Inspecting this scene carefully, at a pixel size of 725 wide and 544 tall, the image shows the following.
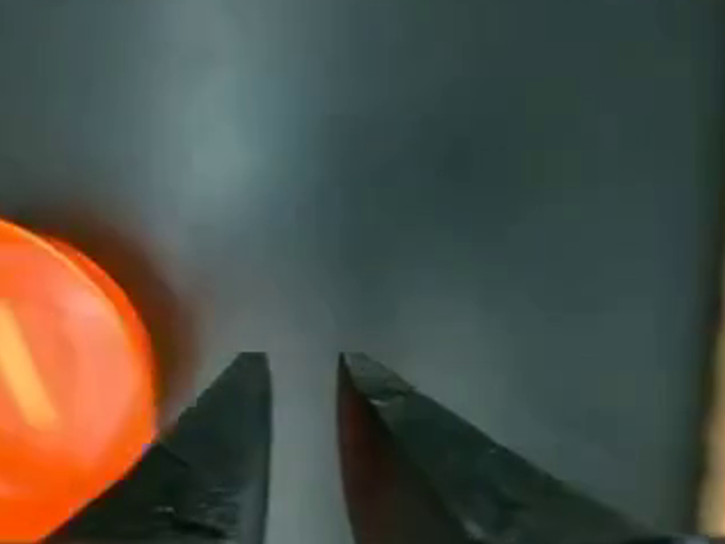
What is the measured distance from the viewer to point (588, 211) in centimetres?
25.1

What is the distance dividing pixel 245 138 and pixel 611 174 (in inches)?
4.61

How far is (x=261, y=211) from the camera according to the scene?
24.8 cm

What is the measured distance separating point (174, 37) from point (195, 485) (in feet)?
0.68

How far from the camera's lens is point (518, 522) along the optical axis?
0.06m

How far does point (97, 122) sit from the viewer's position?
9.59 inches

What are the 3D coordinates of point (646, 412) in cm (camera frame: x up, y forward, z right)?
(-4.6, 25.8, 9.0)

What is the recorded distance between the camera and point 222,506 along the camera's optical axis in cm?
6.3

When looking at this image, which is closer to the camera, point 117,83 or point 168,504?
point 168,504

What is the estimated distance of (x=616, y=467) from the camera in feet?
0.85

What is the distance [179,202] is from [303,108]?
0.05 metres

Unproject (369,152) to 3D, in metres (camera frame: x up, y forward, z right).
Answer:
(0.039, 0.247, 0.001)

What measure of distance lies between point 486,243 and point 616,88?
62mm

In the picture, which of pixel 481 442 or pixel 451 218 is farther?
pixel 451 218

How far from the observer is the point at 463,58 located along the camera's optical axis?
0.804 feet

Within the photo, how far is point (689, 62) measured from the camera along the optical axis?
0.25 meters

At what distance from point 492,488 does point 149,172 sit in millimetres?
203

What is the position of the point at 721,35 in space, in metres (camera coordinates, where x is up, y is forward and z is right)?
(0.072, 0.247, 0.108)

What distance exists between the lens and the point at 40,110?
24.3 cm

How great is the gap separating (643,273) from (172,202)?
15.4 cm

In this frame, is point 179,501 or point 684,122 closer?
point 179,501
